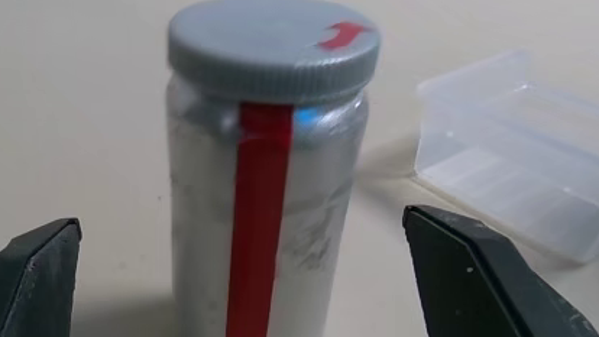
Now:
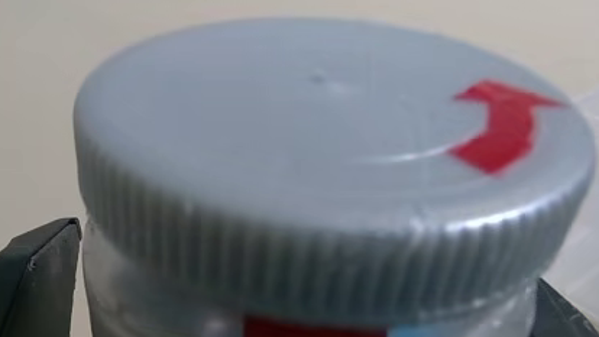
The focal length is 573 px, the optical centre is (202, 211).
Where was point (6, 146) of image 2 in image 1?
[53, 95]
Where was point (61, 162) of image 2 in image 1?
[97, 107]
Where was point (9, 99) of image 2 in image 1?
[50, 60]
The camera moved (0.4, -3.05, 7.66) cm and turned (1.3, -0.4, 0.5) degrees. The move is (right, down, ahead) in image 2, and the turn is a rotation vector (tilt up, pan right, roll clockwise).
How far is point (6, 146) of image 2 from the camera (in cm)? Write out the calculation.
Same point in image 1: (53, 95)
Lens distortion: small
Corrected for the turn = (53, 95) rotated by (-1.3, 0.4, -0.5) degrees = (57, 110)
Parallax in x = 57 − 6 = 51 px
Pixels from centre = 57 − 202 = -145 px
Depth = (focal length × move right − pixels from centre × move ahead) / parallax = (573 × 0.4 − (-145) × 7.66) / 51 = (229.2 − (-1110.7)) / 51 = 1339.9 / 51 = 26.3 cm
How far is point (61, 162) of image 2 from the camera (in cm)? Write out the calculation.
Same point in image 1: (97, 107)
Lens distortion: small
Corrected for the turn = (97, 107) rotated by (-1.3, 0.4, -0.5) degrees = (101, 121)
Parallax in y = 121 − 162 = -41 px
Pixels from centre = 121 − 211 = -90 px
Depth = (focal length × move down − pixels from centre × move ahead) / parallax = (573 × (-3.05) − (-90) × 7.66) / (-41) = (-1747.65 − (-689.4)) / (-41) = -1058.25 / (-41) = 25.8 cm
